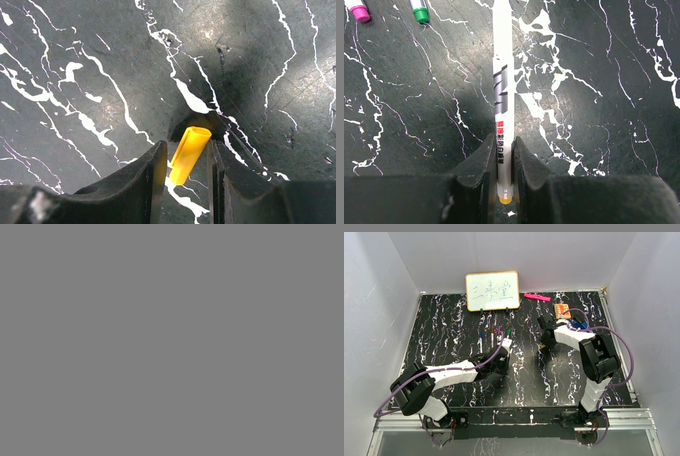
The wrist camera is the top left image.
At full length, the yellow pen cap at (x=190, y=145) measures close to 4 cm.
